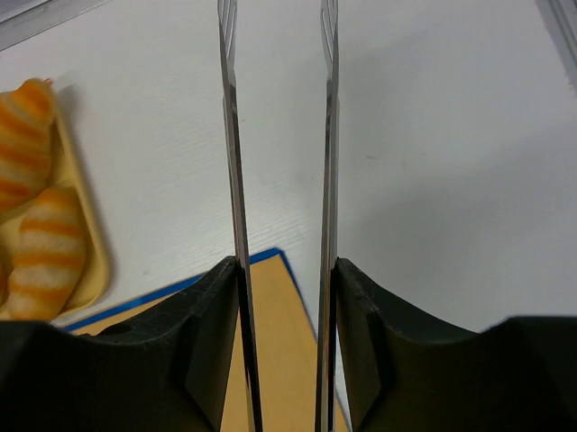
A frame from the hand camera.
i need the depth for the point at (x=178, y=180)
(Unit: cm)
33.6 centimeters from the camera.
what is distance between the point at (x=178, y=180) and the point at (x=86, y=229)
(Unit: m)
It's about 0.102 meters.
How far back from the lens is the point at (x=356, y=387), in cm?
Roughly 9.8 centimeters from the viewpoint.
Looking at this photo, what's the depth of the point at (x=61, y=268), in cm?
I'd estimate 31.2 centimeters.
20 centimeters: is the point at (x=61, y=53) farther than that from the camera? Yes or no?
yes
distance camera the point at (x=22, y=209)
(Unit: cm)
Close to 35.2 centimeters.
